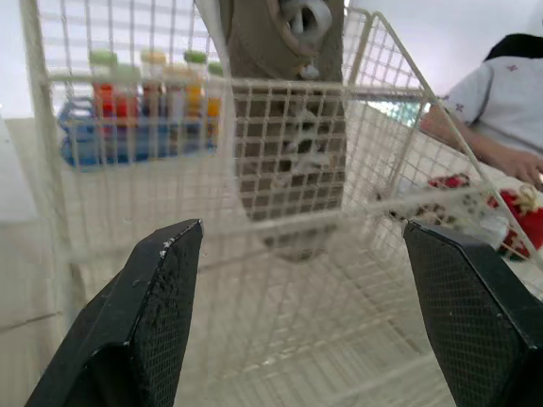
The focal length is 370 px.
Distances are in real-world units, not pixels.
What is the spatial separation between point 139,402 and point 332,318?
26.4cm

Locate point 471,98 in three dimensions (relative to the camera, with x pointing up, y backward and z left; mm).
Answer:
(286, -1011, -545)

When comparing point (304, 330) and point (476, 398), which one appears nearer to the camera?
point (476, 398)

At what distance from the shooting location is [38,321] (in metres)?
0.261

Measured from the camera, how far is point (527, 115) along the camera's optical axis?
94.0 centimetres

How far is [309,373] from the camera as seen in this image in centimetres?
26.2

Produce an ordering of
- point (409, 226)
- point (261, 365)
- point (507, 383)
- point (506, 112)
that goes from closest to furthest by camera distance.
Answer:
point (507, 383) < point (409, 226) < point (261, 365) < point (506, 112)

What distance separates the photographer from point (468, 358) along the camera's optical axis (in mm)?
70

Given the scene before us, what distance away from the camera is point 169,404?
0.071 meters

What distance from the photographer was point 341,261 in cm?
35.8

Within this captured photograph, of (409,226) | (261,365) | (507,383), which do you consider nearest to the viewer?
(507,383)

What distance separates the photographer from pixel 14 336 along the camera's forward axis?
0.248 m

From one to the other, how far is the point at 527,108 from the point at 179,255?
1.123 m

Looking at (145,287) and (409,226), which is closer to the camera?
(145,287)

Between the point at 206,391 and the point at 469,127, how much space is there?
41.40 inches

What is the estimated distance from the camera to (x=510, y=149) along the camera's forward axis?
34.93 inches

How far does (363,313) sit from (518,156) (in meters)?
0.779

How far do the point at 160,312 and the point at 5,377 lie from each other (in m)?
0.229

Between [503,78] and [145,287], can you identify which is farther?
[503,78]

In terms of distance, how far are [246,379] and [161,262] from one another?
0.208m

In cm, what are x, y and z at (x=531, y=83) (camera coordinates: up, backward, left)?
(31.1, -96.3, -67.4)

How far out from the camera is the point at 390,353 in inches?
11.44

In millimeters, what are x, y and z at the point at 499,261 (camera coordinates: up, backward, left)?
(-11, -72, -44)
